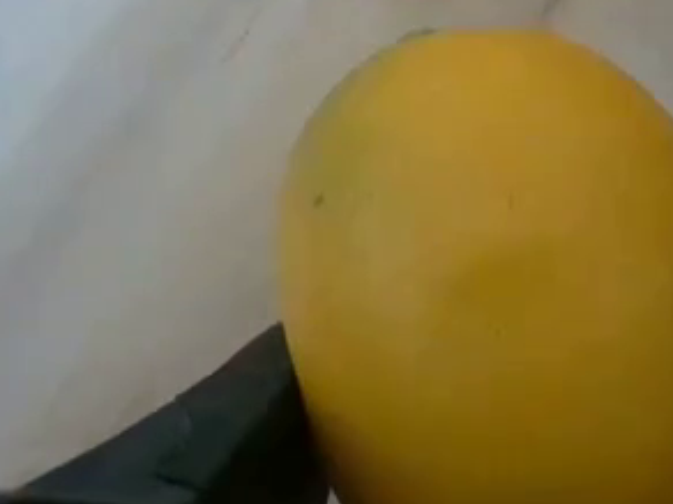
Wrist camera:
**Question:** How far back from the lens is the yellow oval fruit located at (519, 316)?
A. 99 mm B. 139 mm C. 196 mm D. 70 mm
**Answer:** D

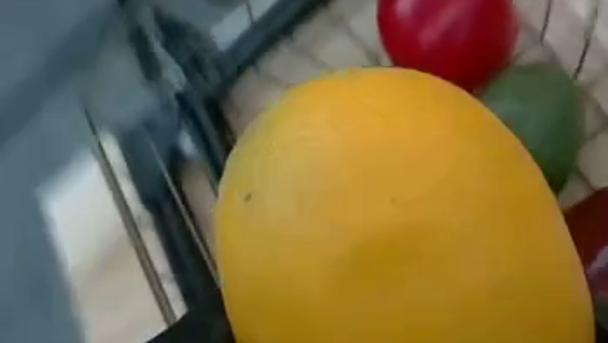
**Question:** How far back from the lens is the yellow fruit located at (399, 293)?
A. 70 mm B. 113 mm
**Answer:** A

